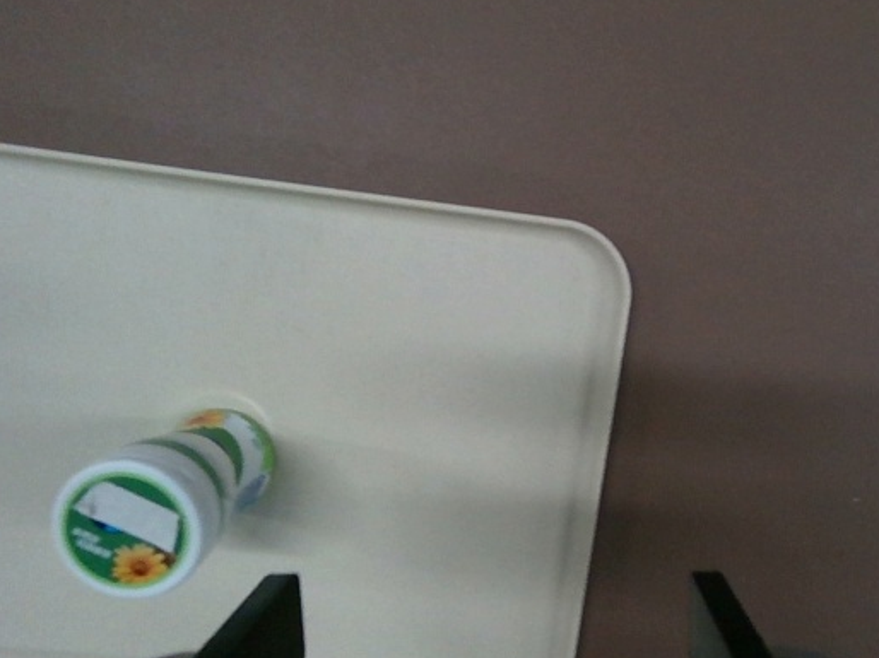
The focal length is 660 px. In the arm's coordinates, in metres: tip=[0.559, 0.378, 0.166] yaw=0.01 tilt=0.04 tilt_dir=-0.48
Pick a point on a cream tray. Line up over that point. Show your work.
Cream tray: at (414, 370)
Spot straight below the gripper: (507, 407)
Offset right in the picture: about -0.045 m
Offset up in the picture: about 0.019 m
Picture right, in the arm's axes = (cos(yaw), sin(yaw)) = (cos(0.01), sin(0.01)) = (1.000, 0.010)
Picture up, in the arm's axes = (-sin(yaw), cos(yaw)) = (-0.010, 1.000)
Move = offset right * picture right + offset up * picture up = -0.045 * (1.000, 0.010) + 0.019 * (-0.010, 1.000) = (-0.045, 0.019) m
Target = tip + move = (0.559, 0.378) + (-0.045, 0.019) = (0.514, 0.397) m
Distance to move = sqrt((-0.045)^2 + 0.019^2) = 0.049 m
Already lined up (within 0.02 m)? 0.049 >= 0.02, so no
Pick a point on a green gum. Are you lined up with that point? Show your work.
Green gum: at (156, 496)
Spot straight below the gripper: (507, 407)
Offset right in the picture: about -0.128 m
Offset up in the picture: about -0.011 m
Picture right, in the arm's axes = (cos(yaw), sin(yaw)) = (cos(0.01), sin(0.01)) = (1.000, 0.010)
Picture up, in the arm's axes = (-sin(yaw), cos(yaw)) = (-0.010, 1.000)
Move = offset right * picture right + offset up * picture up = -0.128 * (1.000, 0.010) + (-0.011) * (-0.010, 1.000) = (-0.128, -0.012) m
Target = tip + move = (0.559, 0.378) + (-0.128, -0.012) = (0.431, 0.366) m
Distance to move = sqrt((-0.128)^2 + (-0.012)^2) = 0.129 m
Lined up (within 0.02 m)? 0.129 >= 0.02, so no
